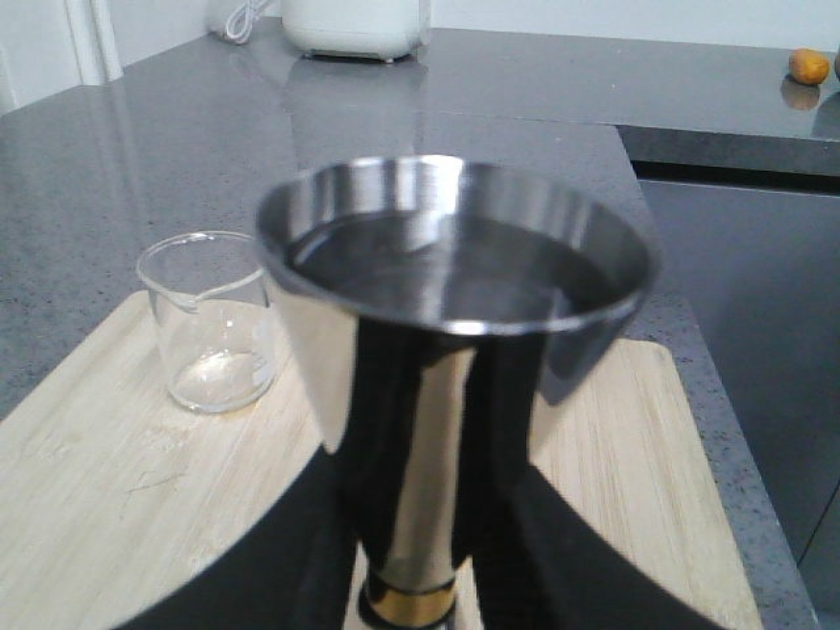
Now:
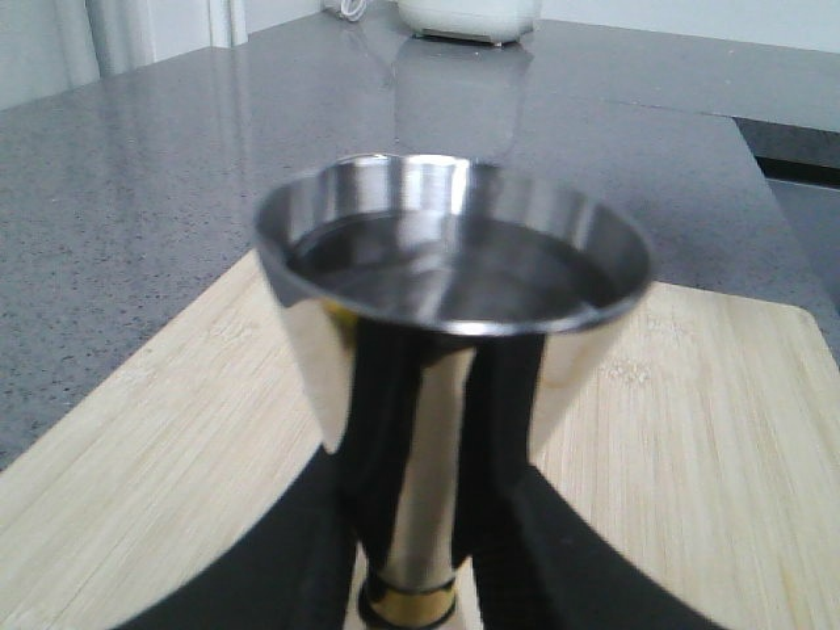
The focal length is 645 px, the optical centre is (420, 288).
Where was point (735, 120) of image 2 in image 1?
[618, 128]
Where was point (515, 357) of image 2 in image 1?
on the gripper
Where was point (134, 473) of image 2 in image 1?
out of view
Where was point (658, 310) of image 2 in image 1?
hidden
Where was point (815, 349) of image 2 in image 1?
[671, 389]
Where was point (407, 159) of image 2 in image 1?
moved
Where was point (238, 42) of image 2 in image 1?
[112, 78]
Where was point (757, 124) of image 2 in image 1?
[640, 130]
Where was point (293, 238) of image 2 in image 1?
moved
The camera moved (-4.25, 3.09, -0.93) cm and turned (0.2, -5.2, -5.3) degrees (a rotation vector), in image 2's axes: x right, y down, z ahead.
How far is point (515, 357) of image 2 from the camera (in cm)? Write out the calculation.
Match in image 1: it moves with the camera, so can't triangulate
Depth by eye ≈ 6.4 cm
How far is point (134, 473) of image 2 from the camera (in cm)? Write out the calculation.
Match in image 1: out of view, so can't triangulate
Depth by eye ≈ 20.5 cm
